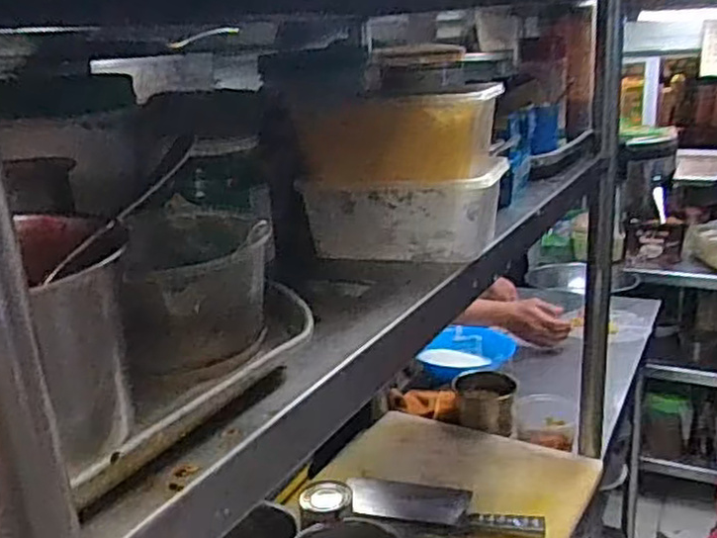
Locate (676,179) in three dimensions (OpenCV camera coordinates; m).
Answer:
(1.039, -0.292, 2.424)

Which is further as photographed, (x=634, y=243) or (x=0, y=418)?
(x=634, y=243)

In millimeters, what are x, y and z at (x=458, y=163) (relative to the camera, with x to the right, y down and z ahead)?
(78, -83, 579)

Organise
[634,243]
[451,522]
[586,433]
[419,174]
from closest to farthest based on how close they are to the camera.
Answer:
1. [419,174]
2. [451,522]
3. [586,433]
4. [634,243]

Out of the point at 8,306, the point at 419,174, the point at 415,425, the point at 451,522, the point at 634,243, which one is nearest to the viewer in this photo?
the point at 8,306

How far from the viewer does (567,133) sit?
1.057 m

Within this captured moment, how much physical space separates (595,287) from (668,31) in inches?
65.51

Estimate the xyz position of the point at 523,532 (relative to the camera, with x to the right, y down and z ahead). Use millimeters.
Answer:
(223, 356, 998)

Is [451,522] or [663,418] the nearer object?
[451,522]

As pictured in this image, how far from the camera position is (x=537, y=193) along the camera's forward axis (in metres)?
0.862

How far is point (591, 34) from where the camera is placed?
1.017 meters

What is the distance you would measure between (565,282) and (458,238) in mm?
1657

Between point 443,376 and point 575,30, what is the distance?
76.8 centimetres

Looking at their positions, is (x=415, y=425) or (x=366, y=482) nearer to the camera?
(x=366, y=482)

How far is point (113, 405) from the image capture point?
34.5 cm

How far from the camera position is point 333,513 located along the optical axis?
0.969m

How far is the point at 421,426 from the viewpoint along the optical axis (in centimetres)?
131.5

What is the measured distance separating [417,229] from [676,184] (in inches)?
82.34

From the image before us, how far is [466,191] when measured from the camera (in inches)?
22.90

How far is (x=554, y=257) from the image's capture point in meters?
2.430

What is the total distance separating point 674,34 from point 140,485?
8.346ft

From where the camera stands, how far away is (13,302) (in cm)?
22.0

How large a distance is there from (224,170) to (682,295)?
2245 mm
